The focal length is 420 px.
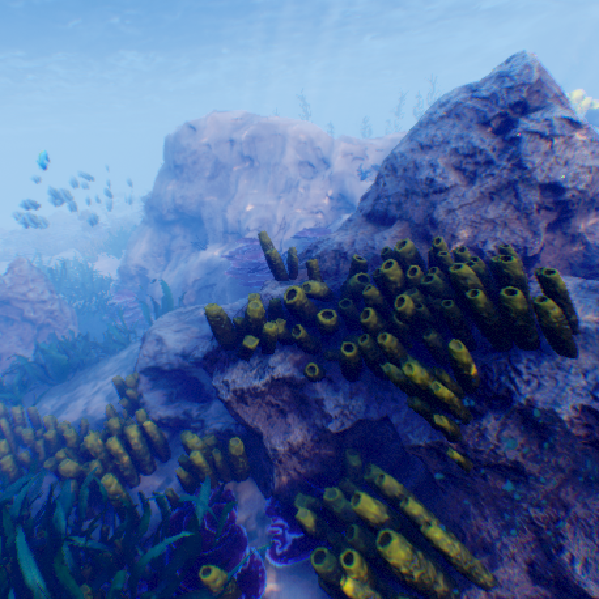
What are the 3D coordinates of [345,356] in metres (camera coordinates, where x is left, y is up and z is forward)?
(-0.35, -0.44, 3.44)

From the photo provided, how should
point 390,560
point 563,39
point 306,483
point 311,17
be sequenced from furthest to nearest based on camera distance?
point 563,39 > point 311,17 > point 306,483 > point 390,560

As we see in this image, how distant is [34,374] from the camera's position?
785 centimetres

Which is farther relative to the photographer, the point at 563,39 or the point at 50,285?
the point at 563,39

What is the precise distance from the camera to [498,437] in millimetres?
3055

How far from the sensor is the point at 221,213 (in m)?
12.2

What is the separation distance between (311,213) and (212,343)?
7.99 meters

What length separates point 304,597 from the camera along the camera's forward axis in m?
3.51

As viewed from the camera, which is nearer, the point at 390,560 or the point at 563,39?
the point at 390,560

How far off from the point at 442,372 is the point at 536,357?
64 cm

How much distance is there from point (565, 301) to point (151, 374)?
5.04 m

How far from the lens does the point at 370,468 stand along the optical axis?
3.63m

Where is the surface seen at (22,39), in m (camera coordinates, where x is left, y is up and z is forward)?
(17.14, 16.09, 23.30)

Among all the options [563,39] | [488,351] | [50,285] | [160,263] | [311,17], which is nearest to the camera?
[488,351]

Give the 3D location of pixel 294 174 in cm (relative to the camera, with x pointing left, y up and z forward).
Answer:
(17, 369, 1197)

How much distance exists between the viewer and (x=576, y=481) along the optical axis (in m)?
2.98

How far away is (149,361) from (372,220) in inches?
145

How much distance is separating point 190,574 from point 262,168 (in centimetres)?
1058

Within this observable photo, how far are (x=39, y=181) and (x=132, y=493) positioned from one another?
1186cm

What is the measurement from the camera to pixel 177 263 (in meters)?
12.9

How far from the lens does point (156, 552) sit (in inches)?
131

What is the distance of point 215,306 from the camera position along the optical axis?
3.91m
